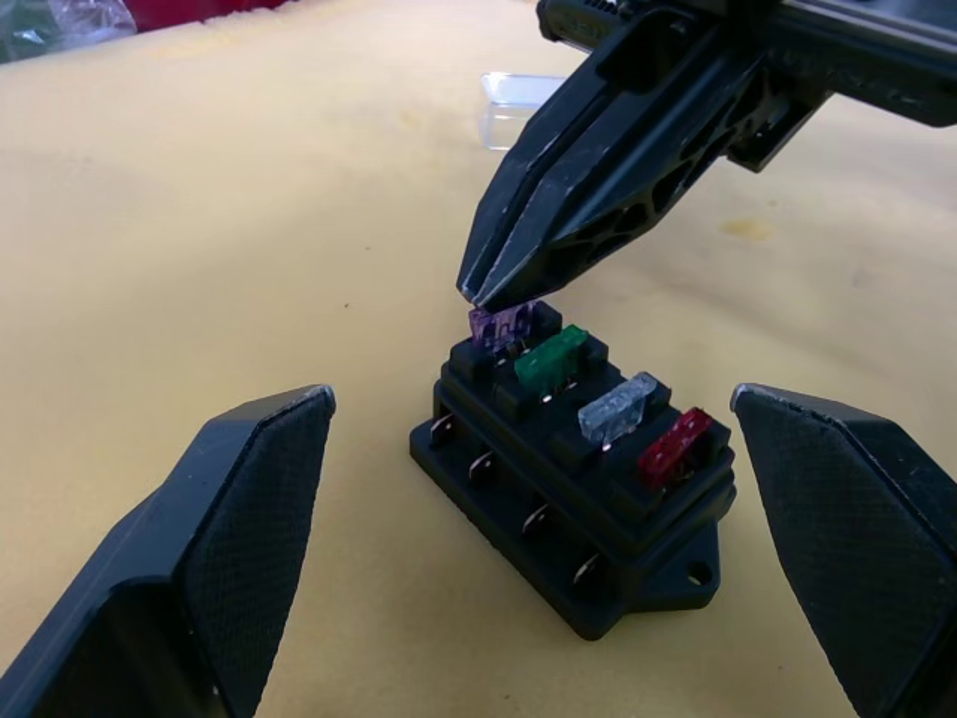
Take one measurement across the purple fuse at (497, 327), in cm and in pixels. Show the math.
Physical size ≈ 1.4 cm
Edge pixels: (471, 331), (531, 323)
Size in the image = √((531 - 471)² + (331 - 323)²) = 61 px
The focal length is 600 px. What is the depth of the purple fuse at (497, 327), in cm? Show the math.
Depth = focal length · physical size / size in the image = 600 · 1.4 / 61 = 13.8 cm
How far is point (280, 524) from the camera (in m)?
0.079
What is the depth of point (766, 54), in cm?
11.9
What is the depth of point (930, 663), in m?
0.061
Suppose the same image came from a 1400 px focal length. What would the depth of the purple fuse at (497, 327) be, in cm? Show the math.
Depth = focal length · physical size / size in the image = 1400 · 1.4 / 61 = 32.1 cm
